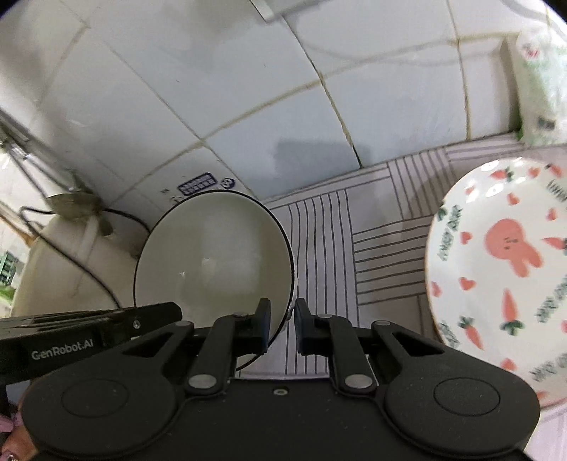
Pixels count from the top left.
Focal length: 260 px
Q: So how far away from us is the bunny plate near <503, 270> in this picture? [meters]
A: 0.142 m
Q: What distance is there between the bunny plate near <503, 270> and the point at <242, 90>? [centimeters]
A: 28.4 cm
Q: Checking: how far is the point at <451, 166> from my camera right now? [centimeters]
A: 22.5 cm
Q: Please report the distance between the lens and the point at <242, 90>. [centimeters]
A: 23.2 cm
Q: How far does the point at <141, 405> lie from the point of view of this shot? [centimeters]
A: 4.3 cm
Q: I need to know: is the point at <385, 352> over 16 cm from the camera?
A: no
